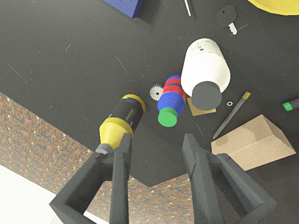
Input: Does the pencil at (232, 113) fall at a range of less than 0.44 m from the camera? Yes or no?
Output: Yes
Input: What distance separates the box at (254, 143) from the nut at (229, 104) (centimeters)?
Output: 9.2 cm
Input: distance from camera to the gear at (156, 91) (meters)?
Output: 0.329 m
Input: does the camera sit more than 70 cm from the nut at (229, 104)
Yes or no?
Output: No
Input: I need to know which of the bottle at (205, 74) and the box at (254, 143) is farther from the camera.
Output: The box
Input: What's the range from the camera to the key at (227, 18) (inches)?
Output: 9.0 in
